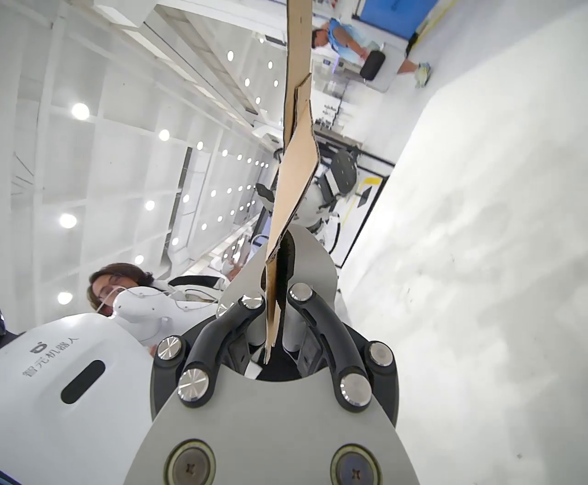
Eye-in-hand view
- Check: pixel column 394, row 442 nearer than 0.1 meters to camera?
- Yes.
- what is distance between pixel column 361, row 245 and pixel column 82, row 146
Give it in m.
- Around 3.57 meters.
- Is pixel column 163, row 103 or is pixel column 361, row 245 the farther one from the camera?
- Pixel column 163, row 103.
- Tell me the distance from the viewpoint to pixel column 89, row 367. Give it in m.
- Around 0.30 meters.
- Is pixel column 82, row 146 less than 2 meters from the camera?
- No.
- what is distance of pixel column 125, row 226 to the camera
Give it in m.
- Around 3.69 meters.
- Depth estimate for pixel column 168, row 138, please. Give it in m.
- Around 3.84 meters.
